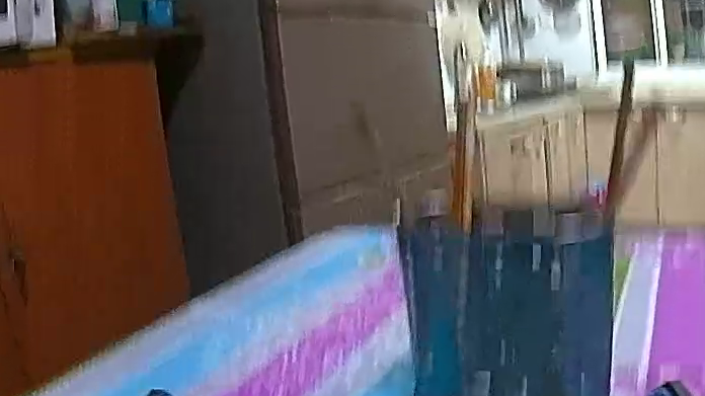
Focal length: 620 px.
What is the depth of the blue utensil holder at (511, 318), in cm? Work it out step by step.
True size ≈ 13.8 cm
Opposite edges: (408, 313), (613, 313)
Size in the image = 613 - 408 = 205 px
Depth = focal length × true size / size in the image = 620 × 13.8 / 205 = 41.7 cm
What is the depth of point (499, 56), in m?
3.510
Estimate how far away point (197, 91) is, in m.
1.190
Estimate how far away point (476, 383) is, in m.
0.419
